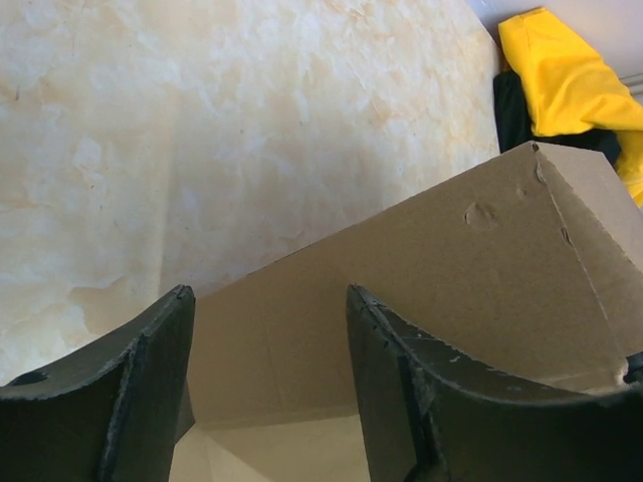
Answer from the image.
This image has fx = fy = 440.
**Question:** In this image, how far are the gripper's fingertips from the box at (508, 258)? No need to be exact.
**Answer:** 3 inches

